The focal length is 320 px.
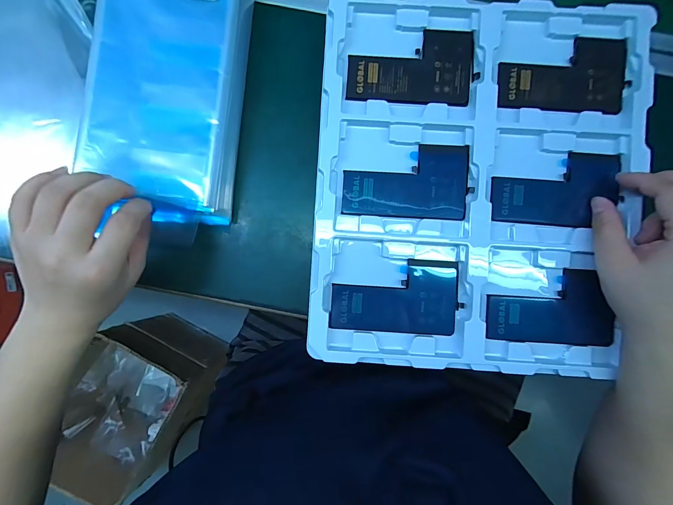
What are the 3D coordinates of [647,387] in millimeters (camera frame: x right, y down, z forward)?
(231, 100, 240)

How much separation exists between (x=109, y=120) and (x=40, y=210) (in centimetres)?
10.6

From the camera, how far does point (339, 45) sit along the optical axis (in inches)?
11.22

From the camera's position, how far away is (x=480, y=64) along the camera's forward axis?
0.940 feet

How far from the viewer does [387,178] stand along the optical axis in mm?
288

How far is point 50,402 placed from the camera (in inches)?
10.48

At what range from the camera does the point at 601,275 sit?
0.853 feet

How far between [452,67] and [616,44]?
15.0 centimetres

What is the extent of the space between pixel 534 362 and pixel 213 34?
0.399 metres

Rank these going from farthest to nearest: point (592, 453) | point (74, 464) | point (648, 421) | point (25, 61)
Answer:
point (74, 464)
point (25, 61)
point (592, 453)
point (648, 421)

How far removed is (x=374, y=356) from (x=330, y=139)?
192 mm

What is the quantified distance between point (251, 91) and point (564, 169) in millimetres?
301

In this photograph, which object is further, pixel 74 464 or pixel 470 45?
pixel 74 464

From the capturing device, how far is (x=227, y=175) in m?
0.303

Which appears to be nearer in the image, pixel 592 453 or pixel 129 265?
pixel 129 265

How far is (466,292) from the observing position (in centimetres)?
28.2

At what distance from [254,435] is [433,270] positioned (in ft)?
0.639

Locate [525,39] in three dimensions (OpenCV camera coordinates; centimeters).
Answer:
(16.8, -18.9, 28.8)

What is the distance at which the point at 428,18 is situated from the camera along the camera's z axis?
28.7 centimetres

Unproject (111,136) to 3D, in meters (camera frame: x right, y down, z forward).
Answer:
(-0.194, -0.100, 0.279)

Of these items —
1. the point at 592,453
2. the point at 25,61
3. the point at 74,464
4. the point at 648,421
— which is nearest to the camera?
the point at 648,421

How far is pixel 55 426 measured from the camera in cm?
27.4

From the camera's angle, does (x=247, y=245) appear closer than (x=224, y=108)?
No
